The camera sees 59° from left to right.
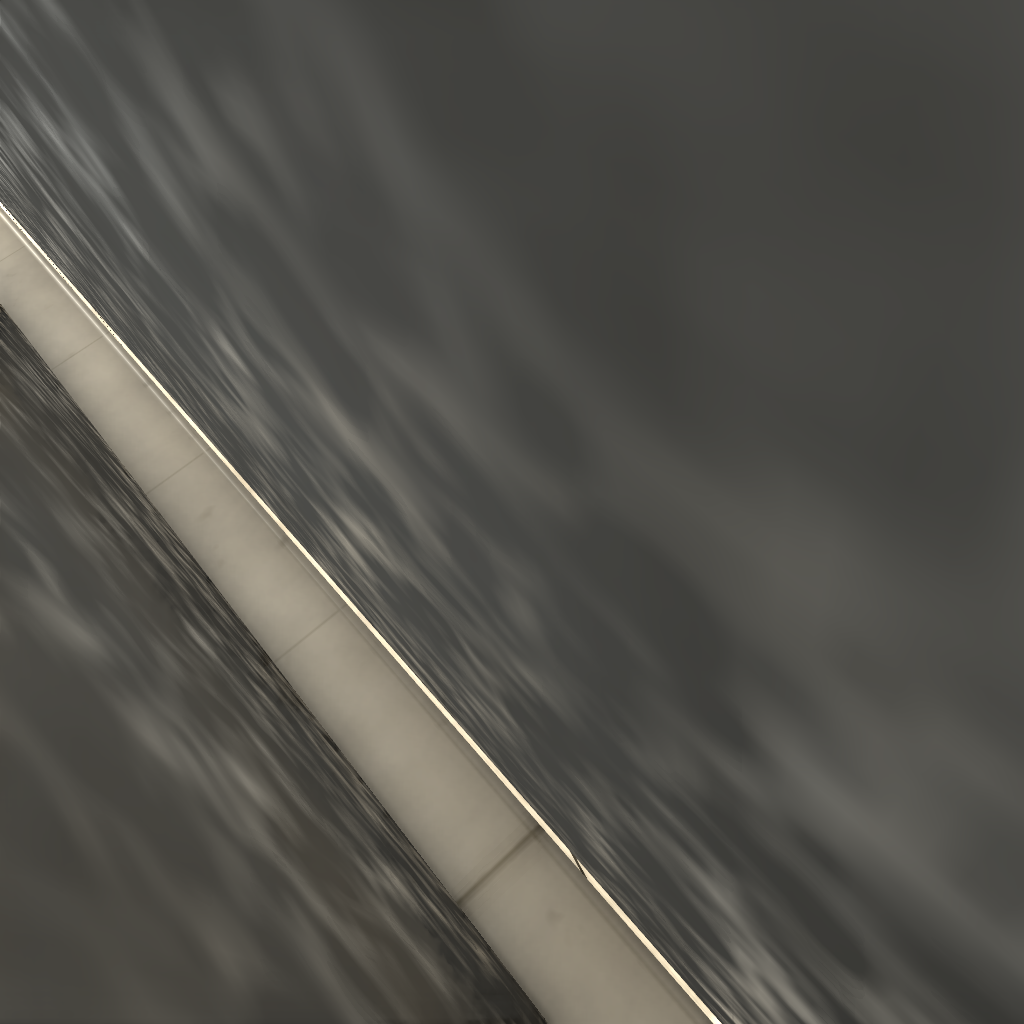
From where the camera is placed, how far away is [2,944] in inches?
4.53

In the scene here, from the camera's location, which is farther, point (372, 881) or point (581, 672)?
point (372, 881)

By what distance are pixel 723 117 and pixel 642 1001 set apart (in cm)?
80.3

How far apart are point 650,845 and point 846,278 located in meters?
0.316

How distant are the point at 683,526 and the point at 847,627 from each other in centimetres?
2.6

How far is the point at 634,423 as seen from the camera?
113 millimetres

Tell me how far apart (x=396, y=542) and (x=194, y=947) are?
199mm

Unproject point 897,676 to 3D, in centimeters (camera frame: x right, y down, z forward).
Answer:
(4.3, 1.8, 10.2)

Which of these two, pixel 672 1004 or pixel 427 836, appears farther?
pixel 427 836

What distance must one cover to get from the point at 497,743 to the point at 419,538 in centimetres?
33.9

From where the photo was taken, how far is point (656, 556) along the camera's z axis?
13.8cm

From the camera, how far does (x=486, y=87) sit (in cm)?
9.0

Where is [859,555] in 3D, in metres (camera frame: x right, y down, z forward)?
(0.035, 0.004, 0.091)

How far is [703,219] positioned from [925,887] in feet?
0.371

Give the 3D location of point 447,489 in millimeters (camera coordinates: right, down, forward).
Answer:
(-16, -6, 223)

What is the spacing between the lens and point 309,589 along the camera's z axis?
3.373ft

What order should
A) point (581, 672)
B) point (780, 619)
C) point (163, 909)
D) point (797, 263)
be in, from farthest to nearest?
point (581, 672)
point (163, 909)
point (780, 619)
point (797, 263)

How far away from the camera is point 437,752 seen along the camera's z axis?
35.09 inches

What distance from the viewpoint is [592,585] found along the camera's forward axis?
17.6 centimetres

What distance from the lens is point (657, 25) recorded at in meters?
0.066

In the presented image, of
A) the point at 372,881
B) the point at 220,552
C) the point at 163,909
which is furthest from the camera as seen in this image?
the point at 220,552

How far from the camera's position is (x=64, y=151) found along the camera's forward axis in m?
0.386
